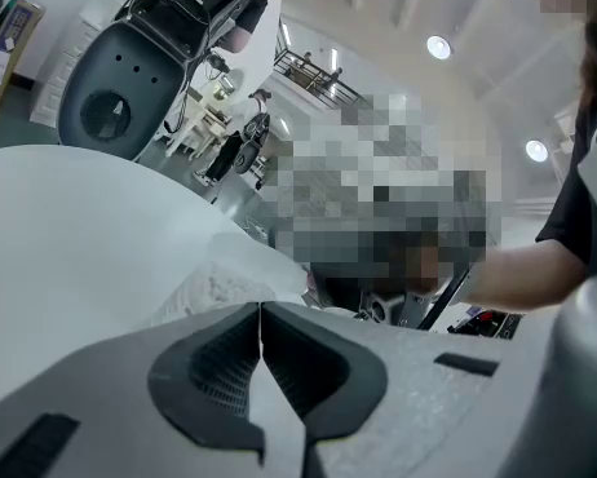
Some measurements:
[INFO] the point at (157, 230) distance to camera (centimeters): 21
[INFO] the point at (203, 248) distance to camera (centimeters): 27
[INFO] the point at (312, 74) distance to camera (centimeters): 444
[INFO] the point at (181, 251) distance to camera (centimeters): 23
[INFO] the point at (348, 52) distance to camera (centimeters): 457
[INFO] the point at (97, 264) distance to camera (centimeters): 11
